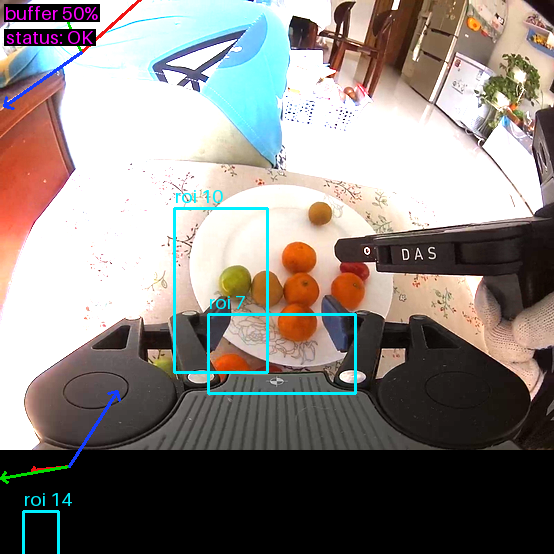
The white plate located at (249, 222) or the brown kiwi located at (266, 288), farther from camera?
The white plate is farther.
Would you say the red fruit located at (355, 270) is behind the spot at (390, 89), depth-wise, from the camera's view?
Nope
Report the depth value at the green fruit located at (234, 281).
About 207 millimeters.
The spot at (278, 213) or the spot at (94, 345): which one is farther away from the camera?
Probably the spot at (278, 213).
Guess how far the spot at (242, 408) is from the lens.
Around 48 millimeters.
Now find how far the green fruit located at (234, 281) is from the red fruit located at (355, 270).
It's about 116 millimeters.
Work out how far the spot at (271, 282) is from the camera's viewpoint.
Close to 216 millimeters.
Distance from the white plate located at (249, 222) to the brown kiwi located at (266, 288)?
89 millimeters or so.
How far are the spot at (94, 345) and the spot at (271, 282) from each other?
Best guess: 161 millimeters.
